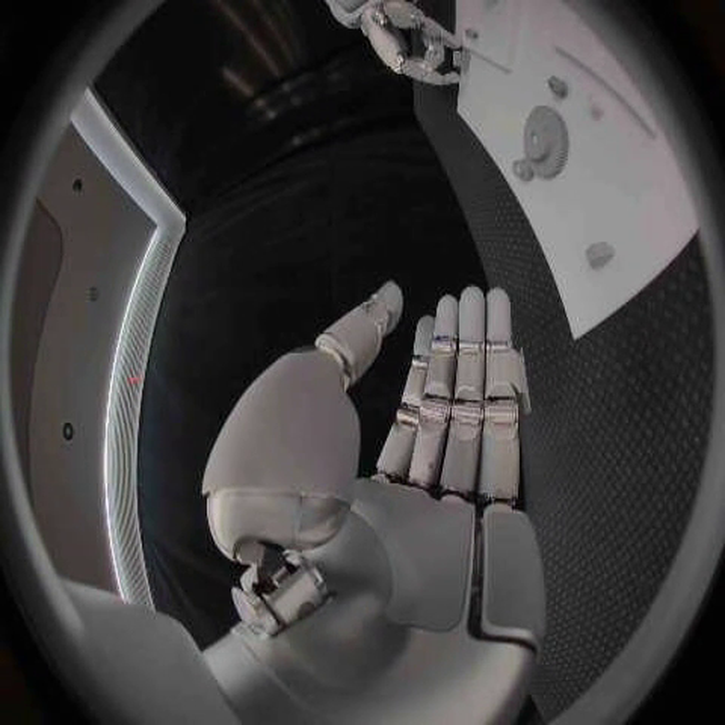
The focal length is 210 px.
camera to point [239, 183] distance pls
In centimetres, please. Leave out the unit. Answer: 120.7
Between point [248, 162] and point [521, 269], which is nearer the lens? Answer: point [521, 269]
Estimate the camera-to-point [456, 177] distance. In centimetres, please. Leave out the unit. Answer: 37.4
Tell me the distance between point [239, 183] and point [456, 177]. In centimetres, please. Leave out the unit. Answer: 164.9
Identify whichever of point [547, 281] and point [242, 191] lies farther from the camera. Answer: point [242, 191]
